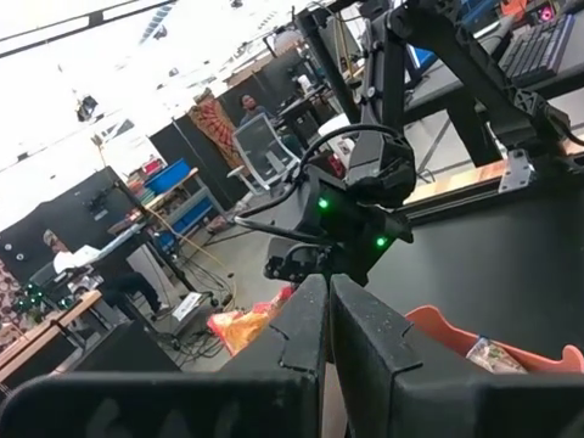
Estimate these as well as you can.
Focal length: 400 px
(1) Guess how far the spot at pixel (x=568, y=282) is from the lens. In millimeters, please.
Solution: 477 millimeters
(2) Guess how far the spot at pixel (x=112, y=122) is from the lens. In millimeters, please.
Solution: 4655 millimeters
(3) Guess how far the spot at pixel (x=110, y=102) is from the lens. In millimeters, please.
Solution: 4622 millimeters
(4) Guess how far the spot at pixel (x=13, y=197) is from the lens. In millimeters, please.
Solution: 3970 millimeters
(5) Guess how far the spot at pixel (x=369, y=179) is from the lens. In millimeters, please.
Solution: 416 millimeters
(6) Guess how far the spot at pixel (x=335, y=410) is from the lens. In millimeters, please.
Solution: 479 millimeters
